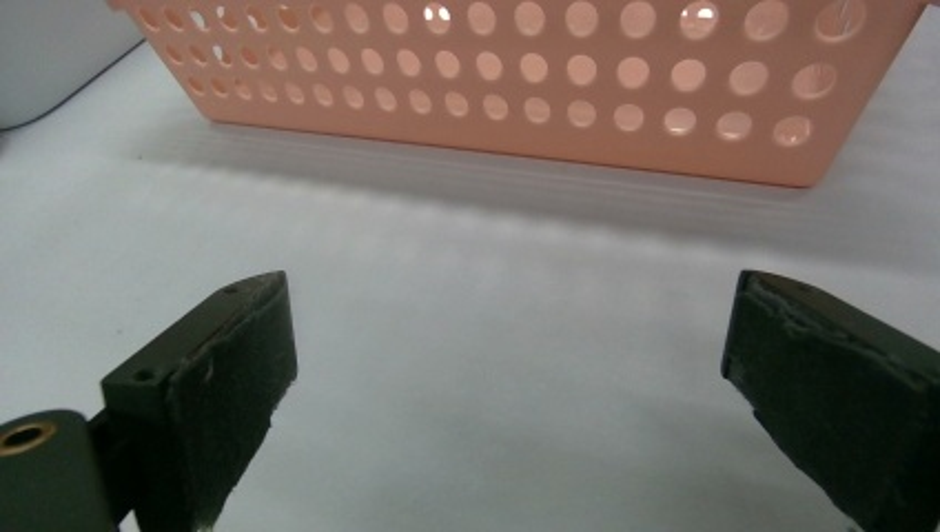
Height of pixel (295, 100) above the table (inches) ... 0.8
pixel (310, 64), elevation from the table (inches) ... 1.4
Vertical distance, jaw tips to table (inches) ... 1.0
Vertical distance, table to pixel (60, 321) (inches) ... 0.0
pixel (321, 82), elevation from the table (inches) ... 1.1
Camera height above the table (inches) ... 4.5
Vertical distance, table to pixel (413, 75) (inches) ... 1.3
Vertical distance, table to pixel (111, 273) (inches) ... 0.0
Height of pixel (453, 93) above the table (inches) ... 1.1
